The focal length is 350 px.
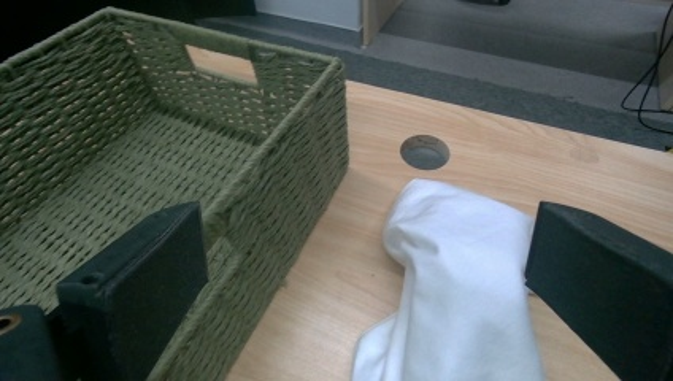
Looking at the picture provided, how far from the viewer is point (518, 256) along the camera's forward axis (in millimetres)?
198

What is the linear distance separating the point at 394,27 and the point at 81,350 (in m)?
1.81

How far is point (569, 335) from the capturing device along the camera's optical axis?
24.0 centimetres

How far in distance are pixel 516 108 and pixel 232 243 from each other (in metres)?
1.32

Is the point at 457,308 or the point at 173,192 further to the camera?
the point at 173,192

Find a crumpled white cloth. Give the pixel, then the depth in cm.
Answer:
(464, 278), 19.0 cm

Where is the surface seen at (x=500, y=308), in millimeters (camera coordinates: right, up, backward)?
(87, -62, -180)

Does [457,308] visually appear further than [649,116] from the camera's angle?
No

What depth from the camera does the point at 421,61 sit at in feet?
4.85

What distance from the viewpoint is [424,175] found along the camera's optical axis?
0.34 meters

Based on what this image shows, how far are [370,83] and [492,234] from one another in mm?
1272

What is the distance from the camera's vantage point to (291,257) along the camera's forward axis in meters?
0.28

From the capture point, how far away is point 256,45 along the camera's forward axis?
279 mm

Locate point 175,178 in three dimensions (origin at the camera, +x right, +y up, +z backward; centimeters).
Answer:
(-16.1, 1.2, -34.6)

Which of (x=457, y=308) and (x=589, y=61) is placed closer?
(x=457, y=308)

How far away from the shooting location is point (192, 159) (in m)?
0.36

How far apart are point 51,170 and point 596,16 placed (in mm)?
2125

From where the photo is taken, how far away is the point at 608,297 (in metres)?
0.07
